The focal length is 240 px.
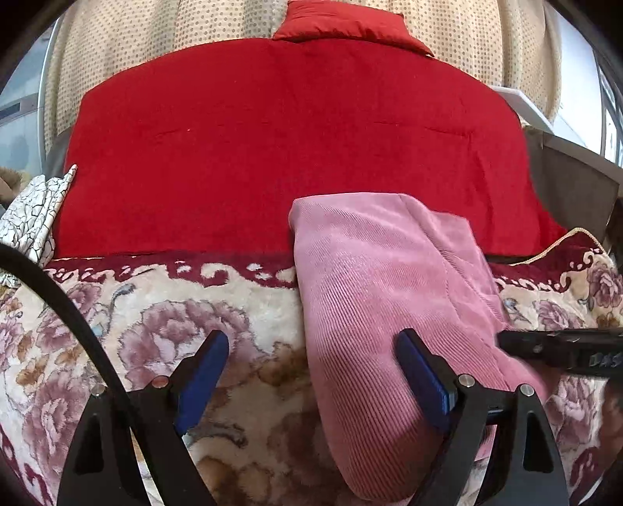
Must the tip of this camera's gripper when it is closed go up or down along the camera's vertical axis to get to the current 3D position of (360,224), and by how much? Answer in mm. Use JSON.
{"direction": "up", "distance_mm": 75}

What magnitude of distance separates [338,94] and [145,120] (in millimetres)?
410

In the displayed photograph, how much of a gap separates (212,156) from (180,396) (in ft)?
1.344

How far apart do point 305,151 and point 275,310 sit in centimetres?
28.4

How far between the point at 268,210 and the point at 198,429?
12.69 inches

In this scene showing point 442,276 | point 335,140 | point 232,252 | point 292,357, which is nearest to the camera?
point 442,276

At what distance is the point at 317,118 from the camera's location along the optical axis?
380 millimetres

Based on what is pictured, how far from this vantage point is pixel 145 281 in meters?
0.249

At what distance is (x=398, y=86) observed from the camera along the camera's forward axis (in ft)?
1.232

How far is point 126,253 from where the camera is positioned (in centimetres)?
33.6

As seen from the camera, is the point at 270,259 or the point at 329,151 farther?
the point at 329,151

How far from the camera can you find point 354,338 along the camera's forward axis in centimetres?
12.1

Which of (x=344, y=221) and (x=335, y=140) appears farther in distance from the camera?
(x=335, y=140)

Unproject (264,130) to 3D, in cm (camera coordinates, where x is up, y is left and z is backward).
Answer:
(24.7, 8.0, -37.5)

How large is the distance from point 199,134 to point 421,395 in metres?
0.484

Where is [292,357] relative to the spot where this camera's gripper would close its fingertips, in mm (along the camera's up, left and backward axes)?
(-43, 14, -66)

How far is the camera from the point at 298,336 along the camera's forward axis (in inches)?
8.43

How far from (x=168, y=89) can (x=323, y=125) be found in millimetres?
369

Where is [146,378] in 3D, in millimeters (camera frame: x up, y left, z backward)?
(-95, 139, -153)

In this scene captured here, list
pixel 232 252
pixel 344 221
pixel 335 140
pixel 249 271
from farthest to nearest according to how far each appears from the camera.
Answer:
pixel 335 140
pixel 232 252
pixel 249 271
pixel 344 221

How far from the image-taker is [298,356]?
0.645 ft

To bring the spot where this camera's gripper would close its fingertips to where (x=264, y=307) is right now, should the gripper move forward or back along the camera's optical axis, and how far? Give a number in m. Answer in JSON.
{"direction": "forward", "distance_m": 0.113}

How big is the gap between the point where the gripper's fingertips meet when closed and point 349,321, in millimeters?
23

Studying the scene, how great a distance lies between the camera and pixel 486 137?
387 millimetres

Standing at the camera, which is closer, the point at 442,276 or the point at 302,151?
the point at 442,276

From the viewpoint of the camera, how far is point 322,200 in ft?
0.852

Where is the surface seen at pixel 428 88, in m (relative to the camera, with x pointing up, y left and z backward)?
(0.406, -0.271, -0.377)
